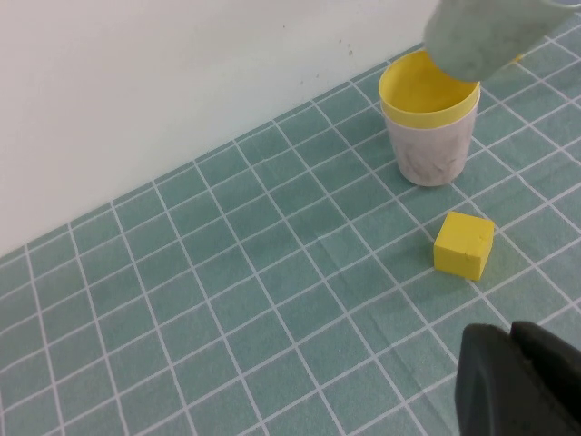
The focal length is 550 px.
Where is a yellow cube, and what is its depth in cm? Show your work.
Position in the image: (463, 245)
Edge pixels: (454, 274), (471, 216)
Size in the image = √((471 − 454)² + (274 − 216)²) = 60 px
True size ≈ 4.9 cm
Depth = focal length × true size ÷ size in the image = 550 × 4.9 ÷ 60 = 44.9 cm
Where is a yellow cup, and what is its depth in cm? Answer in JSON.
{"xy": [420, 95], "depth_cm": 49.2}
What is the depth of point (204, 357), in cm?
45.5
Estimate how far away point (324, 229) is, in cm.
50.8
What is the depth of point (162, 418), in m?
0.432
